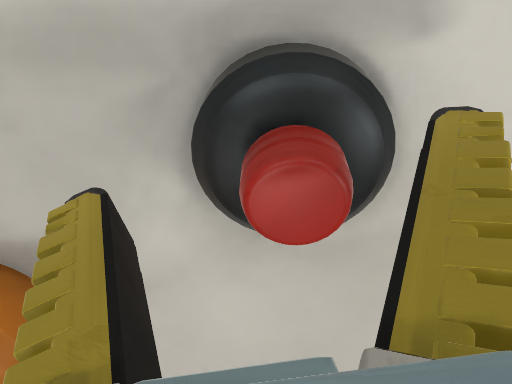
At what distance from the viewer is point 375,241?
0.818ft

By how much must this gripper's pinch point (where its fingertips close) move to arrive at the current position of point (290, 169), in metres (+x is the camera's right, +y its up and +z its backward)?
(0.010, 0.007, -0.014)

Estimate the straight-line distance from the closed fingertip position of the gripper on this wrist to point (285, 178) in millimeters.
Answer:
18

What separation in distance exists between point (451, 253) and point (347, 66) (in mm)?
121

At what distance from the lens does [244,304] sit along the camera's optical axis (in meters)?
0.282

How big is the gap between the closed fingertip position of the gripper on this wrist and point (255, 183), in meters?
0.019

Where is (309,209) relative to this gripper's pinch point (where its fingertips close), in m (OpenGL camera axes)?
(0.018, -0.009, -0.024)

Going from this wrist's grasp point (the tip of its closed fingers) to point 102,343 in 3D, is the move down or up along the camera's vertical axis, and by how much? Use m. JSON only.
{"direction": "down", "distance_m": 0.032}

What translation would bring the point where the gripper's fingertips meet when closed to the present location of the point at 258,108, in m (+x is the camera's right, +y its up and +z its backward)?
(-0.002, 0.034, -0.036)

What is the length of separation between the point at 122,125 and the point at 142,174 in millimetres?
30

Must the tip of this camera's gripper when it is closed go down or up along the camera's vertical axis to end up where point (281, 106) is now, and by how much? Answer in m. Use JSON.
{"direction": "up", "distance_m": 0.035}

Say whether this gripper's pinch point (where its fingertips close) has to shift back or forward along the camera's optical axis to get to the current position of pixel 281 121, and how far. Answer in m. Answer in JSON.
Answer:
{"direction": "forward", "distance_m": 0.039}

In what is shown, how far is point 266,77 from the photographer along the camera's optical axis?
173 millimetres

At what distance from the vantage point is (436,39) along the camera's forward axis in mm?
186

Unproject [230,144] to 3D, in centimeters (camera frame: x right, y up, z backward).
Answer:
(-1.2, 2.2, -18.6)

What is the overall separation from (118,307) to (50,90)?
0.510ft

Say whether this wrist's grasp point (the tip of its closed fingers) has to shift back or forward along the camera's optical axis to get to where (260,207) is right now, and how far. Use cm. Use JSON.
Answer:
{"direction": "forward", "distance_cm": 2.4}

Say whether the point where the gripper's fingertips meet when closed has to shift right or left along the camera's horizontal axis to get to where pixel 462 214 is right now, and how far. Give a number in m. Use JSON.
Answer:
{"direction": "right", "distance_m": 0.037}

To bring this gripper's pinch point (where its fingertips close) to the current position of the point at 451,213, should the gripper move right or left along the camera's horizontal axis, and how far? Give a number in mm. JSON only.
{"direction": "right", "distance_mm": 36}

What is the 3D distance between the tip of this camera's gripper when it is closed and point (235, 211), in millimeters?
71
